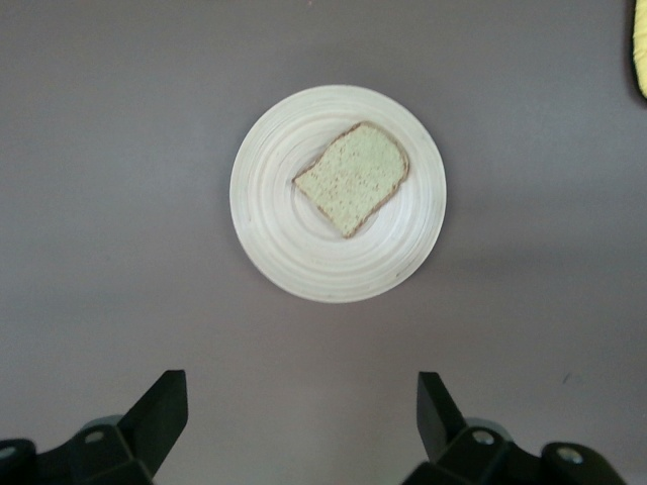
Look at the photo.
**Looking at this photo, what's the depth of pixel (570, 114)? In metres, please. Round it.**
0.55 metres

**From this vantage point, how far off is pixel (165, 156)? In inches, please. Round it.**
23 inches

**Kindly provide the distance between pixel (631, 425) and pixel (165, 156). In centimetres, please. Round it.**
84 centimetres

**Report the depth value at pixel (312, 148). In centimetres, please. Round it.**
56 centimetres

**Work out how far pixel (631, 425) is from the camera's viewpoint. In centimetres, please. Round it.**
62 centimetres

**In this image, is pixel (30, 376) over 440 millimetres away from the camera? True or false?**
true

